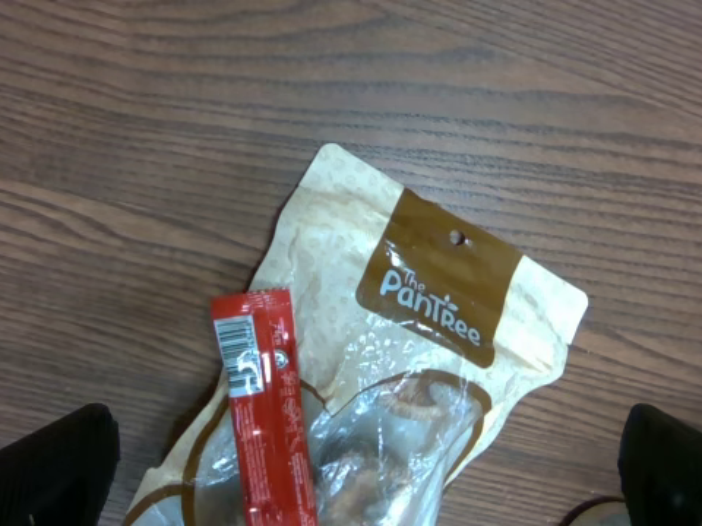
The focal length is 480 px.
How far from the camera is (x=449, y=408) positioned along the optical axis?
8.27 inches

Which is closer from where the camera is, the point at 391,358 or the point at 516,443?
the point at 391,358

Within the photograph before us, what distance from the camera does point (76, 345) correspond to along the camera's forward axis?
215 millimetres

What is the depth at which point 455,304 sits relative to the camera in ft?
0.708

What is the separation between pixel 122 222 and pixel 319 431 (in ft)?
0.422

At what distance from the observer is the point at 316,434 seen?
20.8 cm

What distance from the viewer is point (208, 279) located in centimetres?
22.1

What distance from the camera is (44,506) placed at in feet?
0.228

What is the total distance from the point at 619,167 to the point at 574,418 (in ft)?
0.439

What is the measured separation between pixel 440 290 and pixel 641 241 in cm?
12.0

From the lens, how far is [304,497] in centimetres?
19.5

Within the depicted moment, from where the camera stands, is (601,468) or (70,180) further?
(601,468)

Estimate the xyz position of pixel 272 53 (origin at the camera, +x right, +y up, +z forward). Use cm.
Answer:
(-3.6, 9.8, 22.1)

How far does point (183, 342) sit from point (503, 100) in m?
0.194

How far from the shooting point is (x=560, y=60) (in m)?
0.238

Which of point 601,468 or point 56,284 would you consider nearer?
point 56,284

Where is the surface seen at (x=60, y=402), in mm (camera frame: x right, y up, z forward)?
(-131, -63, 215)

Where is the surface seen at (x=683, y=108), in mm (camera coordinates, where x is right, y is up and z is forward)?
(177, 82, 247)

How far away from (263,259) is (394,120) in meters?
0.091

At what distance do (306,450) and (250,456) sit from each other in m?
0.023

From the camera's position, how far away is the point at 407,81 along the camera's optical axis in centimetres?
22.9
